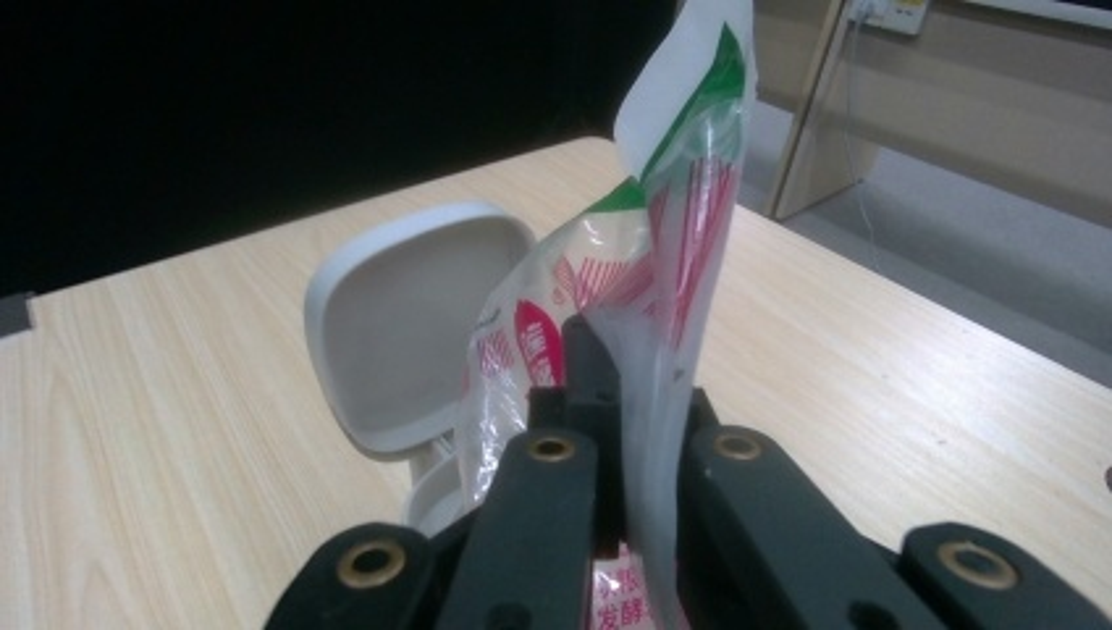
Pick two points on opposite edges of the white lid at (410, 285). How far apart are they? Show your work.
Actual span: about 7.2 cm
Endpoints: (346, 431), (446, 206)
Span in the image = sqrt((446 - 346)^2 + (431 - 206)^2) = 246 px
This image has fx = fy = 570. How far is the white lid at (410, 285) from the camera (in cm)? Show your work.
Depth = focal length * actual span / span in the image = 570 * 7.2 / 246 = 16.7 cm
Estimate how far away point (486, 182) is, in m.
0.546
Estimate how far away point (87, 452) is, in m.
0.298
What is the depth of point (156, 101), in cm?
42.2
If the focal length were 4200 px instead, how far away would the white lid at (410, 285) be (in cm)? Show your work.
Depth = focal length * actual span / span in the image = 4200 * 7.2 / 246 = 122.9 cm
